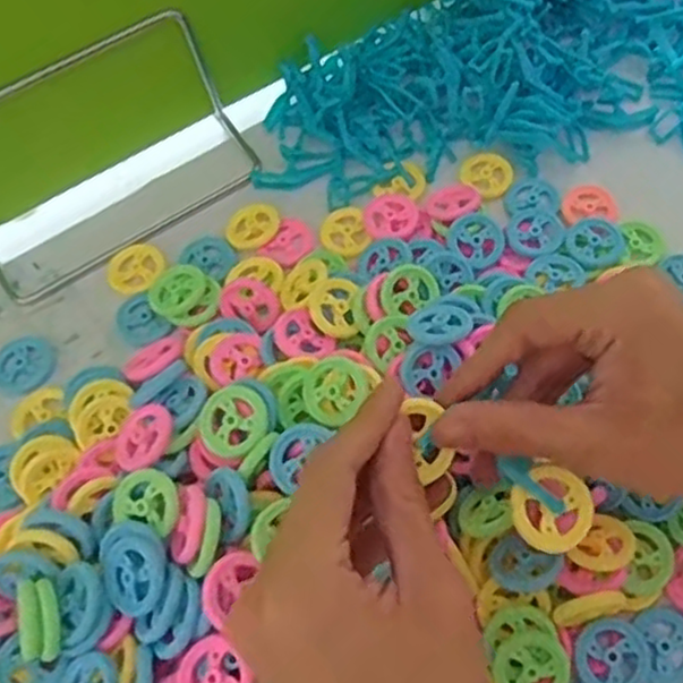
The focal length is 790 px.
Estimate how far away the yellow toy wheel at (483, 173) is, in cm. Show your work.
Opposite edges: (466, 157), (508, 189)
Physical size ≈ 2.9 cm
Size in the image = √((508 - 466)² + (189 - 157)²) = 53 px
Depth = focal length × physical size / size in the image = 790 × 2.9 / 53 = 43.2 cm
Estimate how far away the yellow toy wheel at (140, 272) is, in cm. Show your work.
Opposite edges: (112, 290), (156, 246)
Physical size ≈ 3.3 cm
Size in the image = √((156 - 112)² + (290 - 246)²) = 62 px
Depth = focal length × physical size / size in the image = 790 × 3.3 / 62 = 42.0 cm
